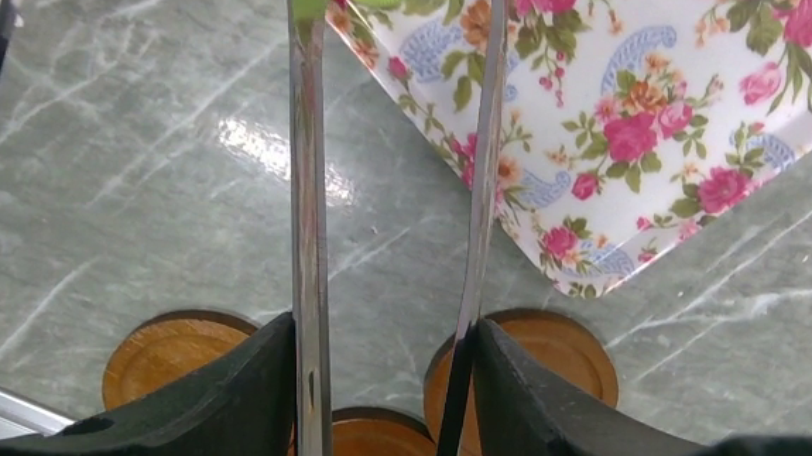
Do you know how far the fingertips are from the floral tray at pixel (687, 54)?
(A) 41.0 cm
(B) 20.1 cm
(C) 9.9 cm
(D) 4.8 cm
B
